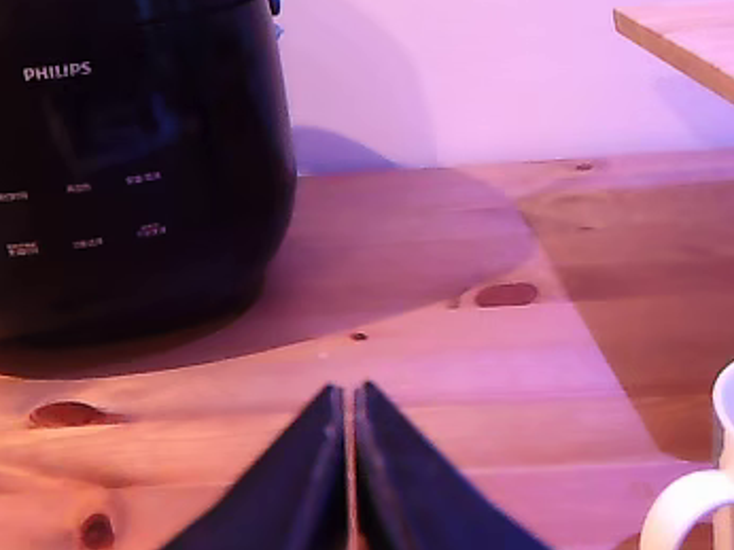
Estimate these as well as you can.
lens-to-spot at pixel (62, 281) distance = 46 cm
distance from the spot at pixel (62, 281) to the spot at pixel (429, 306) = 21 cm
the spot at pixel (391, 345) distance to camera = 51 cm
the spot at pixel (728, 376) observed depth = 31 cm
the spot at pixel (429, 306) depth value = 56 cm
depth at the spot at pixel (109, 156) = 43 cm
